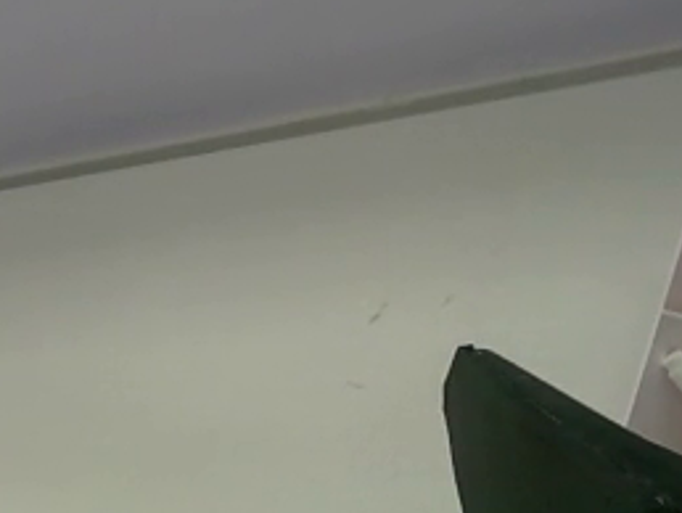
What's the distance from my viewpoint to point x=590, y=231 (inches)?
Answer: 25.2 inches
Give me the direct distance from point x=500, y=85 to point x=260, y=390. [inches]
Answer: 12.1 inches
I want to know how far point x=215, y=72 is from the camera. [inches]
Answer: 33.4 inches
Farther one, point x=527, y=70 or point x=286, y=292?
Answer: point x=527, y=70
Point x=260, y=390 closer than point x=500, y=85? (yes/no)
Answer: yes
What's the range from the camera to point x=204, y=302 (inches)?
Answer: 27.9 inches
